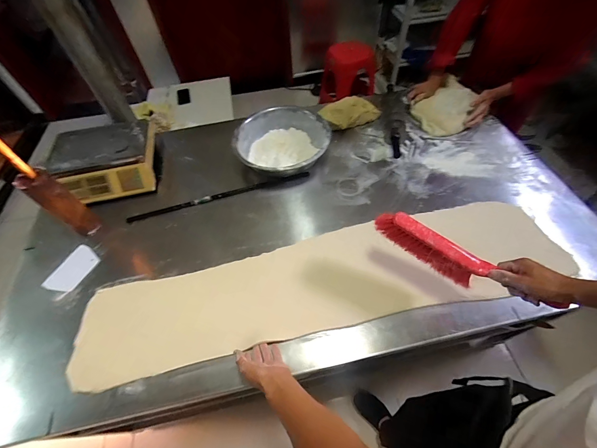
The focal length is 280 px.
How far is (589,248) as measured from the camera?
82.9 cm

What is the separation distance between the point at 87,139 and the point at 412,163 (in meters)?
1.243

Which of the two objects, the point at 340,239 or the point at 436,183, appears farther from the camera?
the point at 436,183

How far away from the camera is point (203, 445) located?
137.0 cm

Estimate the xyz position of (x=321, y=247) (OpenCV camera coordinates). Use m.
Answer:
(0.071, 0.070, 0.853)

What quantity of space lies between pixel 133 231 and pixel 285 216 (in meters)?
0.527

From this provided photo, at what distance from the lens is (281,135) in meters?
1.164

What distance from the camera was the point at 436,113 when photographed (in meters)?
1.169

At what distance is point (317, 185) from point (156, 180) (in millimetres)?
611

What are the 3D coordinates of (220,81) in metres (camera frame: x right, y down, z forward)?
(-0.508, -0.928, 1.844)

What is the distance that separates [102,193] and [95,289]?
37.3 centimetres

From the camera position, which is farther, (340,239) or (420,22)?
(420,22)

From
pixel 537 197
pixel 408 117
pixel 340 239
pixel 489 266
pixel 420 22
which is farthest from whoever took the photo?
pixel 420 22

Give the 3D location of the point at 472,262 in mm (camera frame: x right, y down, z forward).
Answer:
(390, 86, 635)

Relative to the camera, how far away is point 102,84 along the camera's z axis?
114.1 cm

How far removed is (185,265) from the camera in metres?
0.874

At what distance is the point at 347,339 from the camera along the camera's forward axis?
72.5 cm

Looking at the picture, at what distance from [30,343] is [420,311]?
1094 millimetres

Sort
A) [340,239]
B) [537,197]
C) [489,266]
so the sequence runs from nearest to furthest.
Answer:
[489,266] → [340,239] → [537,197]

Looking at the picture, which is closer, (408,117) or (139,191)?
(139,191)

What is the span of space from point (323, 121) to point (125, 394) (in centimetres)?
103.9

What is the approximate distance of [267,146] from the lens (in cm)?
114.1

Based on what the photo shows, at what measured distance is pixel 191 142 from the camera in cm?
123.3
